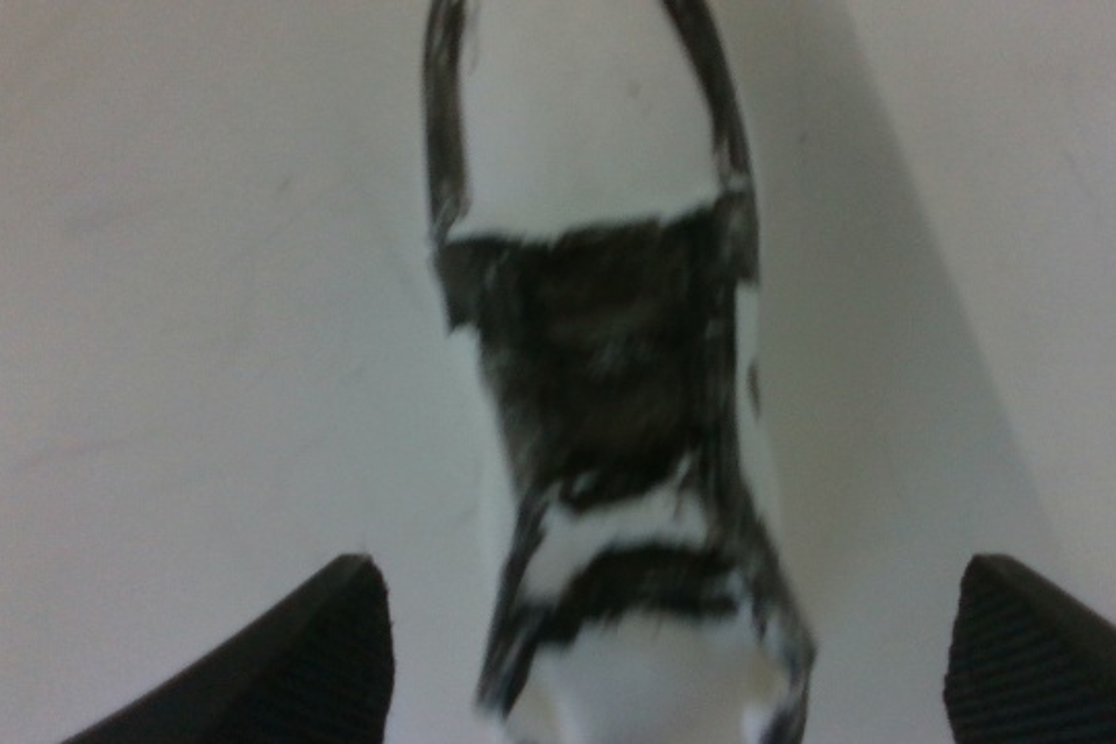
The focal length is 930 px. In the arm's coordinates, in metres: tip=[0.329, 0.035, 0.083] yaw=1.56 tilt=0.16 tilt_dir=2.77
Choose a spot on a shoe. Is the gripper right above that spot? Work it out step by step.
Shoe: pixel (616, 414)
Going straight down, the gripper lands at: (670, 582)
Error right in the image: about -0.008 m
Error up in the image: about 0.024 m
Image right, in the arm's axes = (cos(yaw), sin(yaw)) = (cos(1.56), sin(1.56)) = (0.011, 1.000)
Image up, in the arm's axes = (-sin(yaw), cos(yaw)) = (-1.000, 0.011)
Move = error right * image right + error up * image up = -0.008 * (0.011, 1.000) + 0.024 * (-1.000, 0.011) = (-0.024, -0.008) m
Goal = tip + move = (0.329, 0.035) + (-0.024, -0.008) = (0.305, 0.027) m
Distance to move = sqrt((-0.024)^2 + (-0.008)^2) = 0.025 m
Lined up (within 0.02 m)? 0.025 >= 0.02, so no
